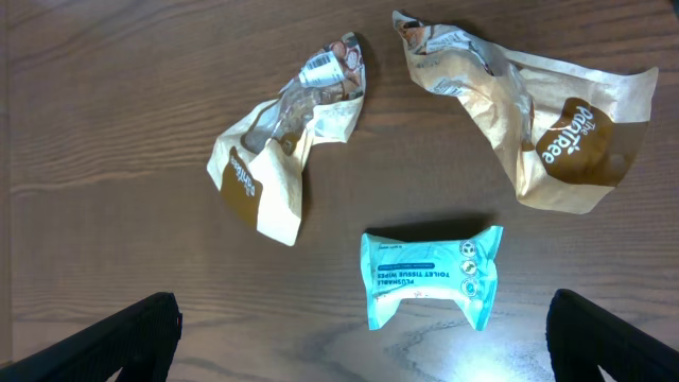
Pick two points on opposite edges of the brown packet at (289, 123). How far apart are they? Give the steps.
Physical size ≈ 20.2 cm
Edges: (241, 217), (332, 42)
Apparent size = sqrt((332 - 241)^2 + (217 - 42)^2) = 197 px
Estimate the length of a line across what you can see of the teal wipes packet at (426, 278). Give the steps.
Physical size ≈ 11.2 cm
Edges: (363, 278), (497, 278)
Apparent size = 497 - 363 = 134 px
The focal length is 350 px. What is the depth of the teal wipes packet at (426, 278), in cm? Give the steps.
Distance = focal length * physical size / apparent size = 350 * 11.2 / 134 = 29.3 cm
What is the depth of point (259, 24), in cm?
40.0
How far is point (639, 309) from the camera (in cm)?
27.2
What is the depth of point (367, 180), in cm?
34.9
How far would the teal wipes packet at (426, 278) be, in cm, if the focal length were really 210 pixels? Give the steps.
Distance = focal length * physical size / apparent size = 210 * 11.2 / 134 = 17.6 cm
